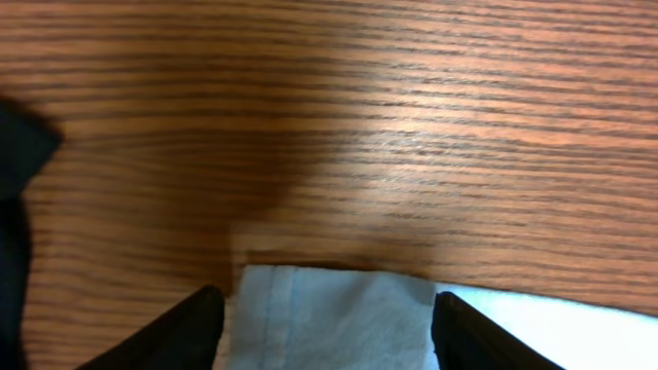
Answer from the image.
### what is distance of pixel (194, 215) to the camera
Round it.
Approximately 10 cm.

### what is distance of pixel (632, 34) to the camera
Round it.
Approximately 9 cm.

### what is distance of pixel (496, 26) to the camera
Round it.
Approximately 9 cm.

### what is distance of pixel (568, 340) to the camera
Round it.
Approximately 11 cm.

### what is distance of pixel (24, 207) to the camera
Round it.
Approximately 10 cm.

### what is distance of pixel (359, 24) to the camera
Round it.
Approximately 9 cm.

